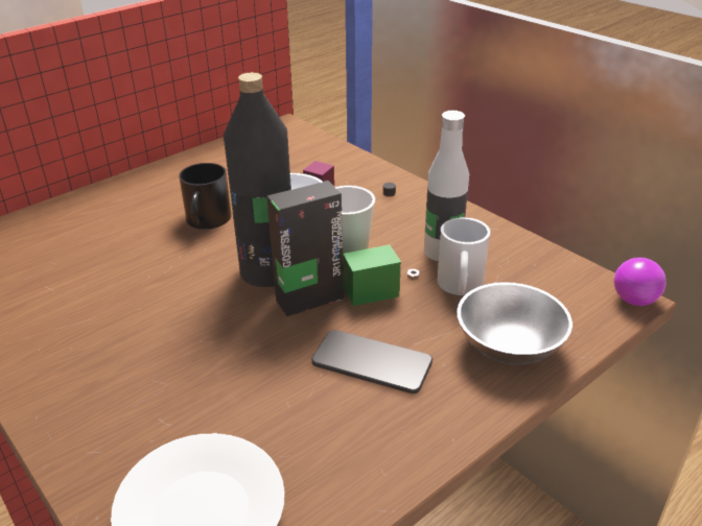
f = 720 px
Query: In this picture, how far from the camera is the bowl at [514, 323]? Use a full sentence.
Result: From the viewpoint of this photo, the bowl at [514, 323] is 39.2 inches away.
Query: how far is the mug at [463, 257] from the bottle at [255, 176] in real life
Use a full sentence.
Result: As the crow flies, the bottle at [255, 176] to the mug at [463, 257] is 12.0 inches.
Query: Let me know the depth of the bottle at [255, 176]. Use a full sentence.
Result: Along the camera's viewing axis, the bottle at [255, 176] is 38.1 inches out.
Query: Give the 3D distance separating the phone at [373, 361] and the bowl at [514, 323]. Use a full sentence.
Result: Going straight from the phone at [373, 361] to the bowl at [514, 323] covers 8.2 inches.
Query: Would you say the phone at [373, 361] lies more than 60 inches from where the camera is?
Result: no
Query: Is the mug at [463, 257] less than 80 inches from the camera?
Result: yes
Query: What is the depth value of the surface at [367, 431]? Use a full sentence.
Result: The camera sees the surface at [367, 431] at a depth of 33.4 inches.
Query: Looking at this photo, would you say the surface at [427, 211] is nearer to the camera than the surface at [273, 517]?
Result: no
